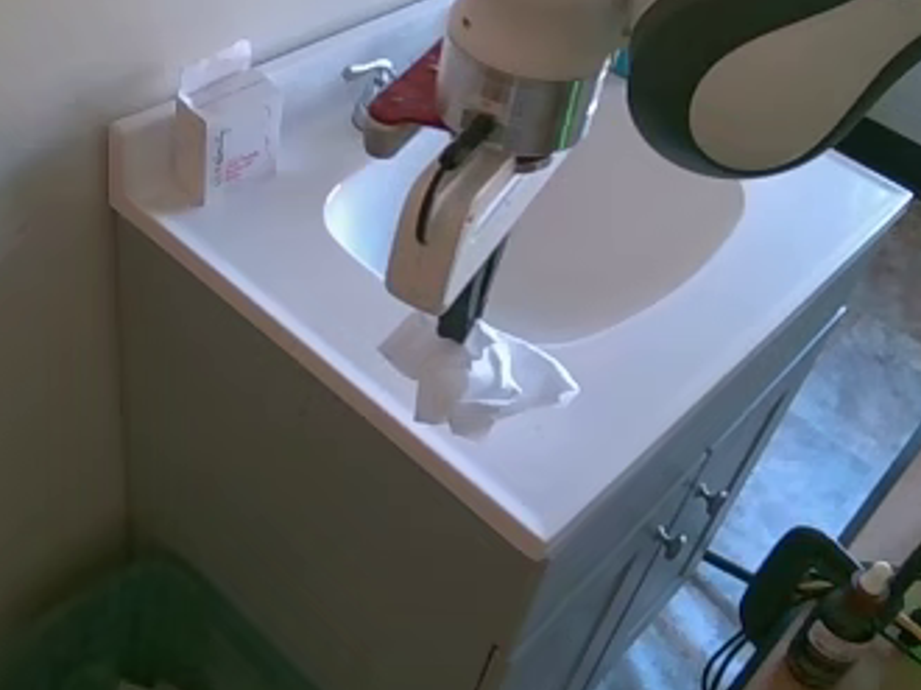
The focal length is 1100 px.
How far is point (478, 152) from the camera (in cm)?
58.4
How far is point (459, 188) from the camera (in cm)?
55.9
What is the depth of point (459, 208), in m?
0.553
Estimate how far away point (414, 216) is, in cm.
54.9
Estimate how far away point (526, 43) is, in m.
0.538
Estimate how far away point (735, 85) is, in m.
0.448
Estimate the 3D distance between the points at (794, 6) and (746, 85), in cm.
3.5
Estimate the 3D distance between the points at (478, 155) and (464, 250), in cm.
5.1
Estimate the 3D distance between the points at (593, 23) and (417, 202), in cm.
12.2
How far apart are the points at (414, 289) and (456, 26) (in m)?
0.137
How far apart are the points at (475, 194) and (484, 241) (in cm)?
6.2
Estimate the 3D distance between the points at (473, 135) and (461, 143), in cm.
1.0
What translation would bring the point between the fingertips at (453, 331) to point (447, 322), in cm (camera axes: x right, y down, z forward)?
-0.5, -0.6, -1.7
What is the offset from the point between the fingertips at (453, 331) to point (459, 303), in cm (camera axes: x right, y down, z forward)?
0.1, -1.9, -3.7
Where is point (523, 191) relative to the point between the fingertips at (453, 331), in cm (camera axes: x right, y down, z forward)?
3.7, -8.6, -7.5
